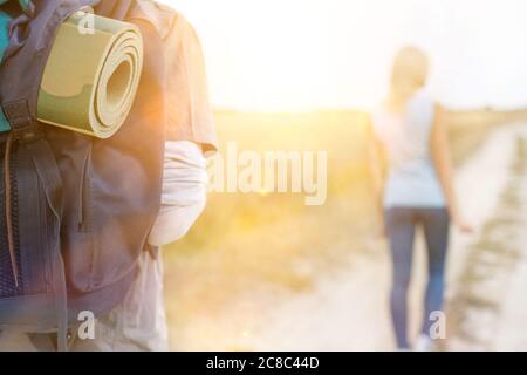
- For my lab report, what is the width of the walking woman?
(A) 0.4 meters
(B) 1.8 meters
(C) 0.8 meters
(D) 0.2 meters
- A
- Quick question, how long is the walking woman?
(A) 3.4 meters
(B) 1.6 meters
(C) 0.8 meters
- B
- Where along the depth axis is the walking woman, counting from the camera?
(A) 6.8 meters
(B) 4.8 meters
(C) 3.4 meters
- B
